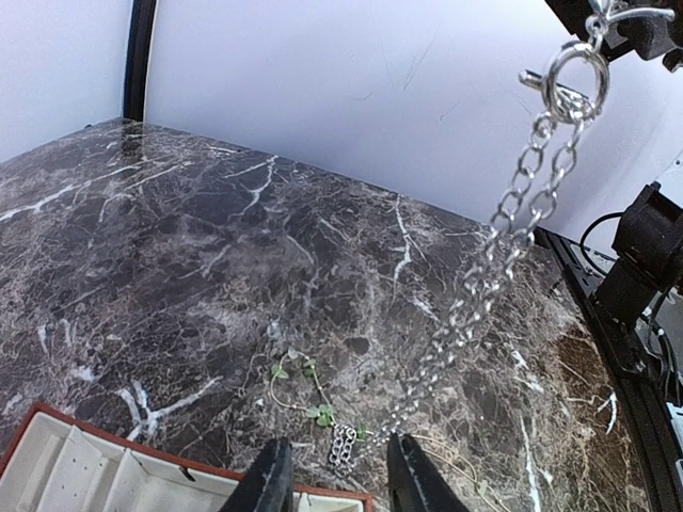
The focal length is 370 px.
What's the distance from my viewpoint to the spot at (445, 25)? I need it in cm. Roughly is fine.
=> 41 centimeters
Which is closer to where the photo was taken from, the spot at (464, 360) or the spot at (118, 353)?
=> the spot at (118, 353)
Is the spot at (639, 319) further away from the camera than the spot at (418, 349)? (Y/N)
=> Y
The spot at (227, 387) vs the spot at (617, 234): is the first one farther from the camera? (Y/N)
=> N
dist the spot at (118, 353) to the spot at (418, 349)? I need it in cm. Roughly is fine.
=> 19 centimeters
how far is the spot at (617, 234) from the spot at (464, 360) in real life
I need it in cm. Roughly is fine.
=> 23 centimeters
